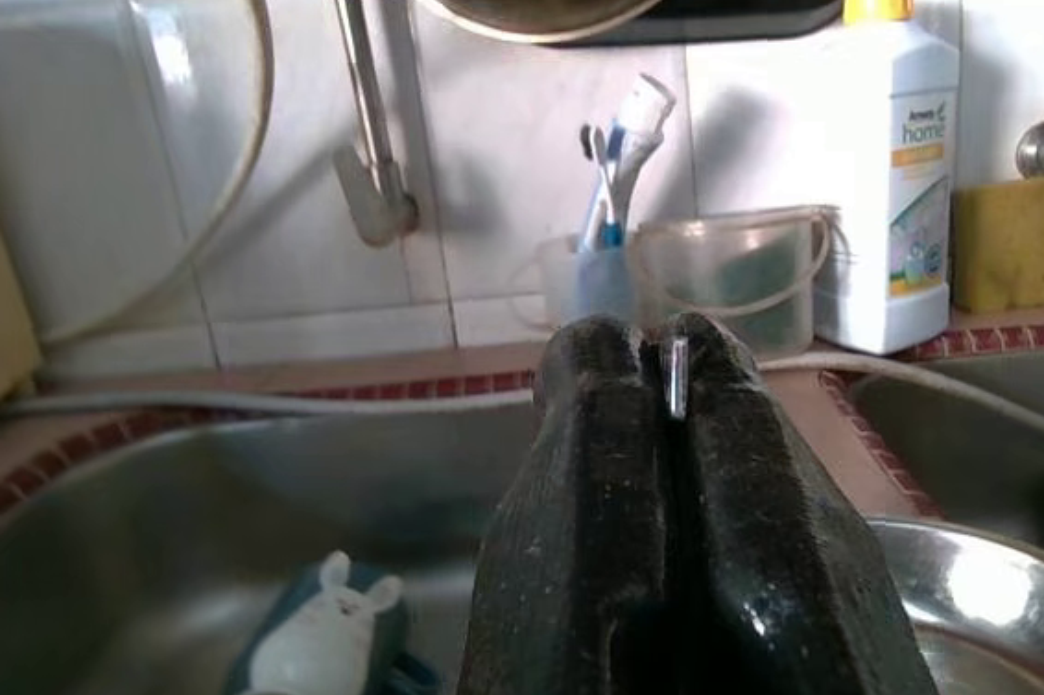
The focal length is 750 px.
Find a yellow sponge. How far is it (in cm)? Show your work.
Position in the image: (1006, 223)
Opposite edges: (1004, 183), (1004, 308)
Apparent size = 308 - 183 = 125 px
Actual size: about 9.0 cm
Distance = focal length * actual size / apparent size = 750 * 9.0 / 125 = 54.0 cm
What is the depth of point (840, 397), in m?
0.430
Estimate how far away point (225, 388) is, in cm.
54.2
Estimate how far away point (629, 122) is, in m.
0.456
